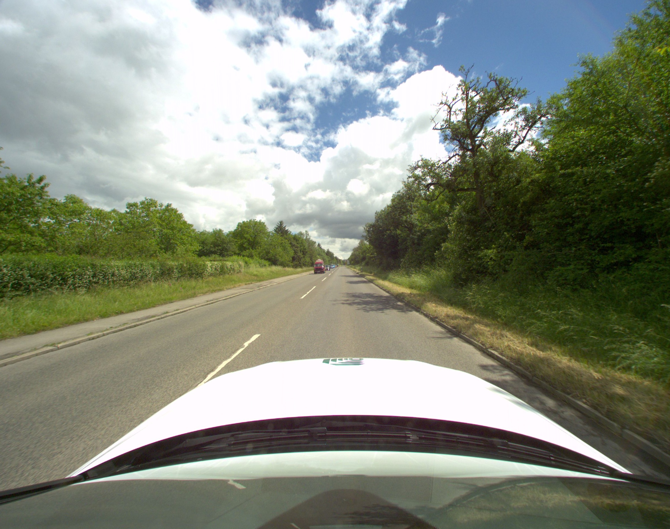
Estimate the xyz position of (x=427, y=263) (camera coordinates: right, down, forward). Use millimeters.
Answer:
(7219, 46, 20545)

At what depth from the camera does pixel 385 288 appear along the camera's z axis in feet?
47.1

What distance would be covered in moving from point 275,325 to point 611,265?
900cm

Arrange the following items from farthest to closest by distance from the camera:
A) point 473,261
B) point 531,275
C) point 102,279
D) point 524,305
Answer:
point 102,279 > point 473,261 > point 531,275 > point 524,305

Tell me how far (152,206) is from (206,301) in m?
19.8

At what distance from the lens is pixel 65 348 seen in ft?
17.9

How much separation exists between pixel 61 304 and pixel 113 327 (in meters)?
3.59

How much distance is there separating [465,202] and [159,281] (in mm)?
18017

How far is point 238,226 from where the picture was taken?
6855 cm

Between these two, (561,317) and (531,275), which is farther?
(531,275)

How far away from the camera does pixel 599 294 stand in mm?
5919

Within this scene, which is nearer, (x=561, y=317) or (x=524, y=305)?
(x=561, y=317)

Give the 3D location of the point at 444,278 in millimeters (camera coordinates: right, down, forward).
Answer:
(5422, 792, 12949)

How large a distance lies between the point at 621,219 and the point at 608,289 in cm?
171

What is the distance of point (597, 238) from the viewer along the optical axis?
7162mm

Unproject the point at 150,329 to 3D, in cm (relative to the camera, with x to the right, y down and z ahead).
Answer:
(-511, 178, 676)

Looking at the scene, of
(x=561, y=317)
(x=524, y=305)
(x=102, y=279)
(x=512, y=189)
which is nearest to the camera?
(x=561, y=317)

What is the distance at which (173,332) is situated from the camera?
20.5 ft

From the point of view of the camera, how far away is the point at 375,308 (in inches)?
338

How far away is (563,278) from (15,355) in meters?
13.0

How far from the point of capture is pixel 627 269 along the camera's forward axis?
253 inches

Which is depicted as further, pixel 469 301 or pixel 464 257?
pixel 464 257

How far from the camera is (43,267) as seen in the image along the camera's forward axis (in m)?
9.87
